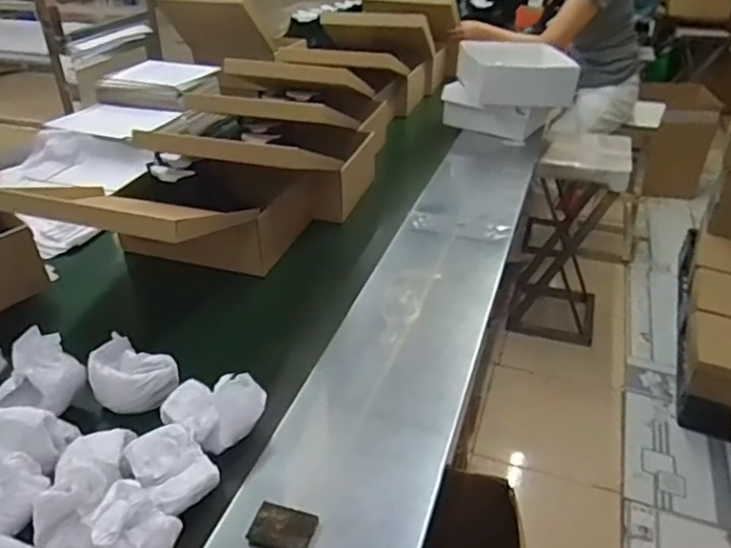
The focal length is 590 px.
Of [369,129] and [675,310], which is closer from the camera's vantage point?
[369,129]

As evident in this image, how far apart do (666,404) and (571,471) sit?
38.2 centimetres

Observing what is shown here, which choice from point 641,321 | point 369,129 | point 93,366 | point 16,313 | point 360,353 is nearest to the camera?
point 93,366

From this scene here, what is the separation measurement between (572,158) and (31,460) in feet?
6.04

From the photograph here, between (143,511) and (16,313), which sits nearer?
(143,511)

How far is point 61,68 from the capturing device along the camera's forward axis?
5.357 ft

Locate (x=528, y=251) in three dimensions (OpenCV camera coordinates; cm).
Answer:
(63.1, -8.7, 229.0)

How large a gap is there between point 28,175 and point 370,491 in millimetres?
1283

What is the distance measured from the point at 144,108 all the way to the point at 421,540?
1.49m

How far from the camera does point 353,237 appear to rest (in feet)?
4.36

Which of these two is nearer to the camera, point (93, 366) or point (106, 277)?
point (93, 366)

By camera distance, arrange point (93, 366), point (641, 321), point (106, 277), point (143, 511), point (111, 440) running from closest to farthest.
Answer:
point (143, 511), point (111, 440), point (93, 366), point (106, 277), point (641, 321)

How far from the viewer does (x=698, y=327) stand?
1.90 metres

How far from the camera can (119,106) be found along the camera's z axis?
1.73 meters

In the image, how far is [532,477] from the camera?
1.98 m

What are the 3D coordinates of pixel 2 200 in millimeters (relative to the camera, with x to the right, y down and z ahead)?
(-567, -115, 909)

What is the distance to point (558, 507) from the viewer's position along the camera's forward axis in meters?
1.93

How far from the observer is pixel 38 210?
2.989ft

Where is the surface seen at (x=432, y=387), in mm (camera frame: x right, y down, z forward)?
(99, 168, 872)

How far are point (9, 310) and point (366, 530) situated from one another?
2.581 ft

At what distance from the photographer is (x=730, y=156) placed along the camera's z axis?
2.32m

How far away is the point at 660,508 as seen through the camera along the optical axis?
1.64 metres

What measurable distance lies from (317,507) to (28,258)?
0.70 metres
